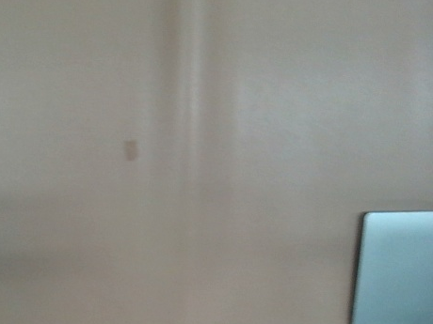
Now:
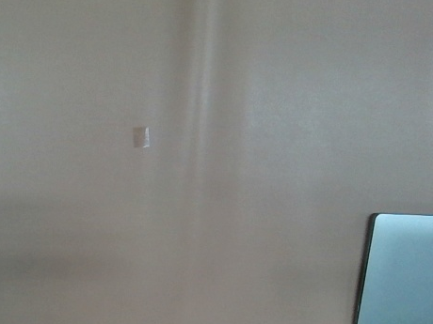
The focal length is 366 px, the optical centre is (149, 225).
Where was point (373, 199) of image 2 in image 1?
[362, 198]
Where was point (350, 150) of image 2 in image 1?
[339, 152]
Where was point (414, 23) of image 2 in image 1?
[393, 27]
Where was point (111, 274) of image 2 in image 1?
[111, 287]
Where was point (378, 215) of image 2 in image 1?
[369, 214]
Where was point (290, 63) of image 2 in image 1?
[276, 70]
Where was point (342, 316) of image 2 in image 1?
[338, 313]
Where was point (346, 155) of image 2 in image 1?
[335, 157]
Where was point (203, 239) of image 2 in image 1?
[200, 246]
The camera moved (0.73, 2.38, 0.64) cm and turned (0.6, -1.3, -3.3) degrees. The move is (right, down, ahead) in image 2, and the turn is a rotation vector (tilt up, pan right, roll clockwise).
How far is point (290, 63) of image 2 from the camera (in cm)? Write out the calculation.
In image 1: (276, 70)
Lens distortion: small
Without the rotation = (276, 70) rotated by (-0.6, 1.3, 3.3) degrees = (293, 81)
Parallax in y = 81 - 63 = 18 px
Pixels from centre = 81 - 225 = -144 px
Depth = (focal length × move down - pixels from centre × move ahead) / parallax = (366 × 2.38 - (-144) × 0.64) / 18 = (871.08 - (-92.16)) / 18 = 963.24 / 18 = 53.5 cm
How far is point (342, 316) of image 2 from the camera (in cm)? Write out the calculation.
In image 1: (338, 313)
Lens distortion: small
Without the rotation = (338, 313) rotated by (-0.6, 1.3, 3.3) degrees = (344, 329)
Parallax in y = 329 - 316 = 13 px
Pixels from centre = 329 - 225 = 104 px
Depth = (focal length × move down - pixels from centre × move ahead) / parallax = (366 × 2.38 - 104 × 0.64) / 13 = (871.08 - 66.56) / 13 = 804.52 / 13 = 61.9 cm
